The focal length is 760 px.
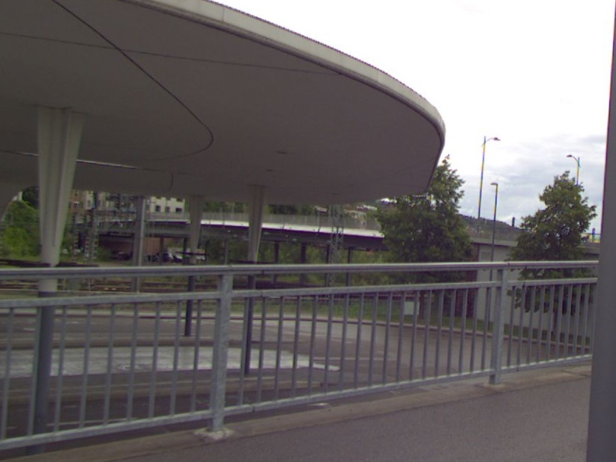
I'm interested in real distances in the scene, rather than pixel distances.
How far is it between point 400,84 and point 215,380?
50.0ft

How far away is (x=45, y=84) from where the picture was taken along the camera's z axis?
40.3 feet

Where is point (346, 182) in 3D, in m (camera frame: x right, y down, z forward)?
(1.32, -1.54, 24.83)

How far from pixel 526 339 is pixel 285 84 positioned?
128 ft

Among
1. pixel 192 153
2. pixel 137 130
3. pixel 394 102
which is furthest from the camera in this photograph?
pixel 192 153

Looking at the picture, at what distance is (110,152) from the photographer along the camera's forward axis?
2151 centimetres

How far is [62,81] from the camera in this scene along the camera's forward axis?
12.1 metres

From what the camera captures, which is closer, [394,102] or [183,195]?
[394,102]

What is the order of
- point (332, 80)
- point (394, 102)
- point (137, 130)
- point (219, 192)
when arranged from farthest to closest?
point (219, 192) → point (137, 130) → point (394, 102) → point (332, 80)

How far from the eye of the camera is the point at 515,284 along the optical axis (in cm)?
5638

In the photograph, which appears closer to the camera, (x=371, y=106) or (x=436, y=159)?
(x=371, y=106)

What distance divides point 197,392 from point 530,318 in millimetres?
36313

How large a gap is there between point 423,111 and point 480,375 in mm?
19077

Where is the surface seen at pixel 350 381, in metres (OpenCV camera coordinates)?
(1.63, 5.39, 27.97)

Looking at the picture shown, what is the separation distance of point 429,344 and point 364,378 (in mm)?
23650

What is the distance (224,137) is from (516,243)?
43418mm

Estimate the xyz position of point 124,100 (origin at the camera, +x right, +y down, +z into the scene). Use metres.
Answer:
(-2.95, -2.06, 13.01)

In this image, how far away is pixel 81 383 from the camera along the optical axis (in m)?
24.3

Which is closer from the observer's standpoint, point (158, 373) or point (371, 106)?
point (371, 106)

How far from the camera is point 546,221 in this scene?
49230 mm

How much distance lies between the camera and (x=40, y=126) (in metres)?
14.1

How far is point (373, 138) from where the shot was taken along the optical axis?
16.9m

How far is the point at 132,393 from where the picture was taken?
77.4ft
